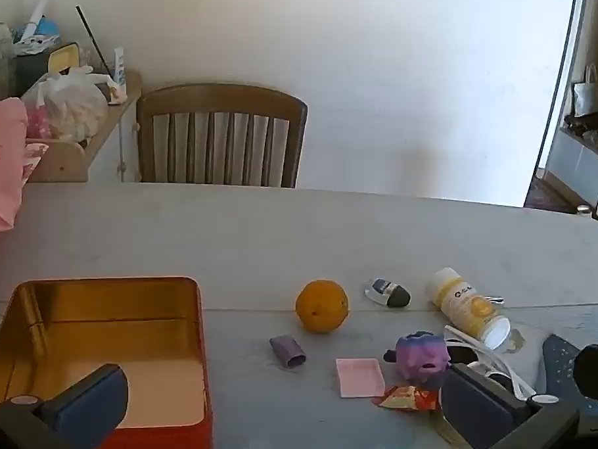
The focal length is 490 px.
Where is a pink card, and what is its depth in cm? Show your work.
Location: (361, 377)
Edge pixels: (338, 378), (383, 378)
Size in the image = 383 - 338 = 45 px
Physical size: about 4.3 cm
Distance = focal length * physical size / size in the image = 490 * 4.3 / 45 = 46.8 cm
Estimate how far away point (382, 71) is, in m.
1.321
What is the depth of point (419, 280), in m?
0.608
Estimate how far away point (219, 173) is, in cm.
137.0
